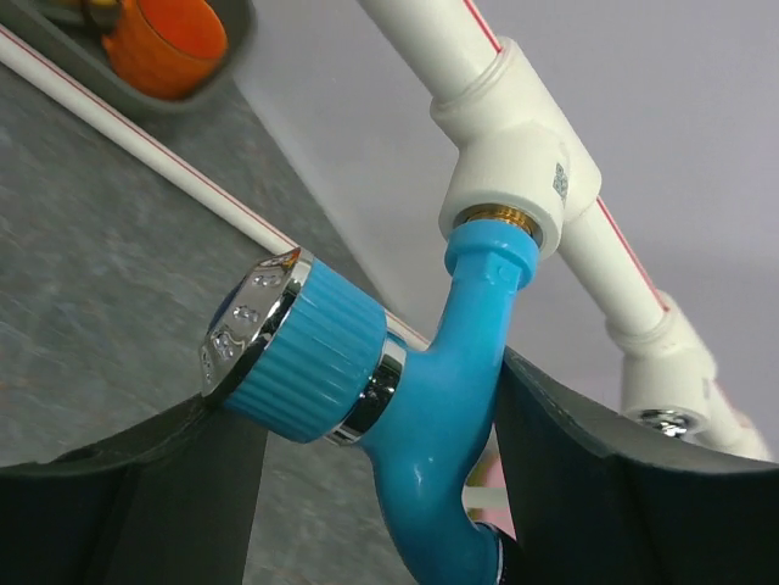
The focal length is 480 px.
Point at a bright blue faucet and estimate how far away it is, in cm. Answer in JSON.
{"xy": [304, 366], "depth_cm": 9.8}
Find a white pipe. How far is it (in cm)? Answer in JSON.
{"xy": [597, 252], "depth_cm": 19.6}
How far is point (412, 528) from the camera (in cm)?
10.7
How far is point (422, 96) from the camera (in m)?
0.545
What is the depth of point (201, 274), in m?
0.481
